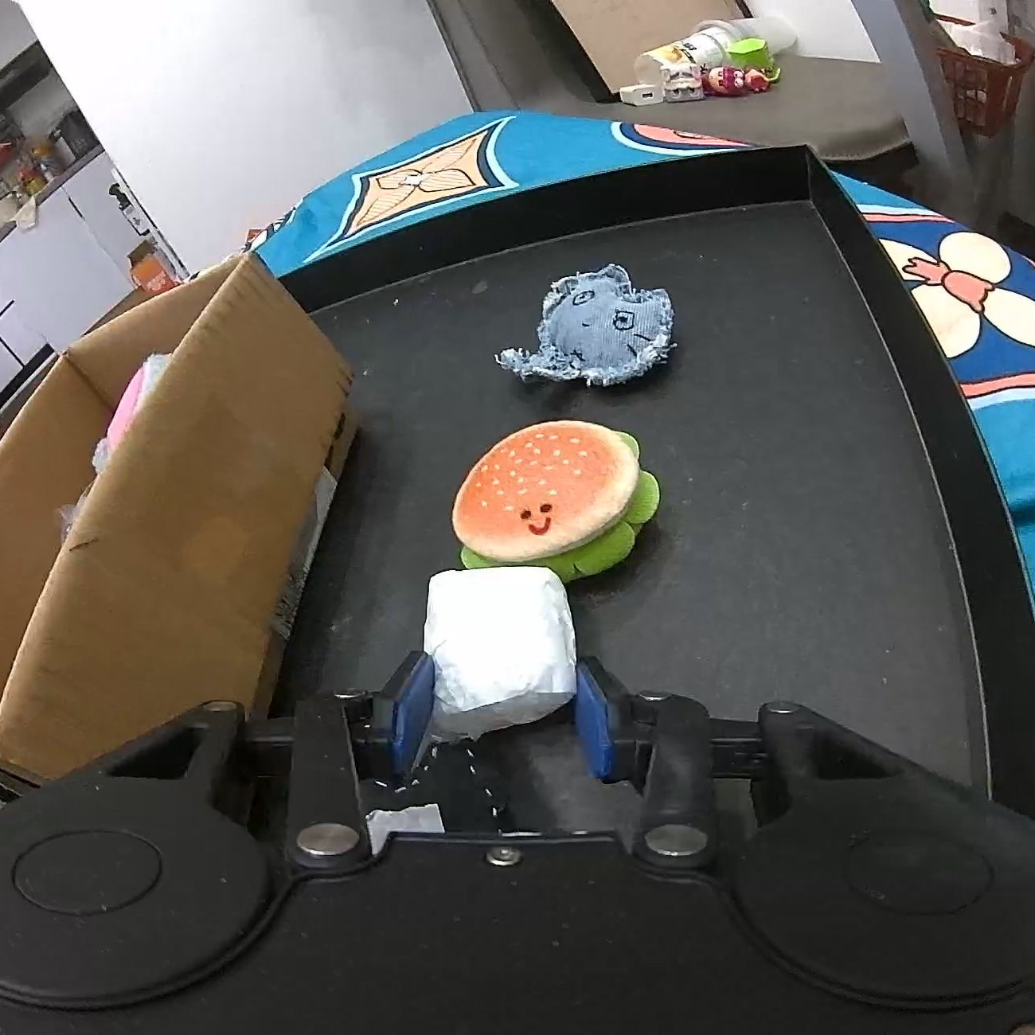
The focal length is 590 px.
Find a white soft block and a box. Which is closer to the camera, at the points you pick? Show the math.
White soft block: pixel (500, 650), depth ≈ 12.9 cm
Box: pixel (167, 508), depth ≈ 14.9 cm
Compare the depths: 12.9 < 14.9
Answer: white soft block
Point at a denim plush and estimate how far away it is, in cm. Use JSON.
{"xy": [591, 326], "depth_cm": 22.0}
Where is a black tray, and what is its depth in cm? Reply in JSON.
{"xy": [846, 494], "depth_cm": 16.5}
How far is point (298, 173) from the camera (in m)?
1.27
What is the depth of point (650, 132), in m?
0.36
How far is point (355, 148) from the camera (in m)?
1.30
